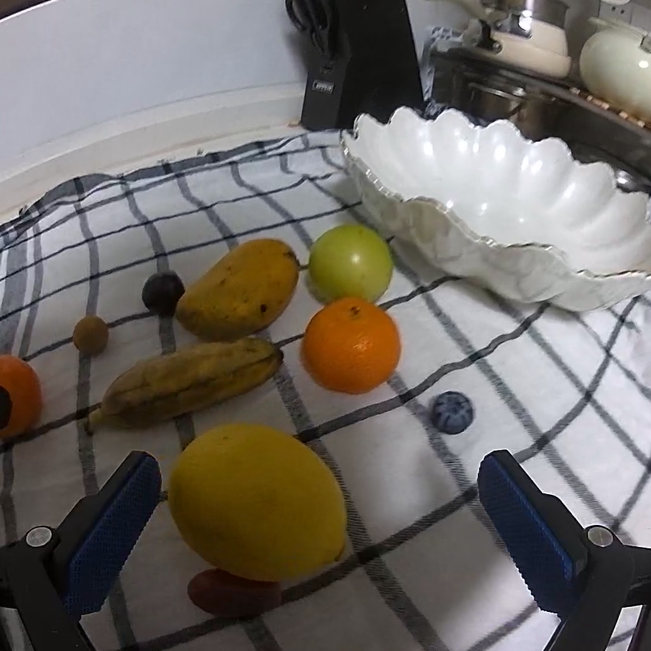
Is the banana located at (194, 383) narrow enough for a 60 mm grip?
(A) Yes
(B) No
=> A
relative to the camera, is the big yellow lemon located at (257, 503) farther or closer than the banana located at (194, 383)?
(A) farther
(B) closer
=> B
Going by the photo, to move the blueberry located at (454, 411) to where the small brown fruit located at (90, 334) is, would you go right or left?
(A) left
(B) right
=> A
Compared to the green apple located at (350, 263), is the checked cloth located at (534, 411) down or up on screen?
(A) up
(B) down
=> B
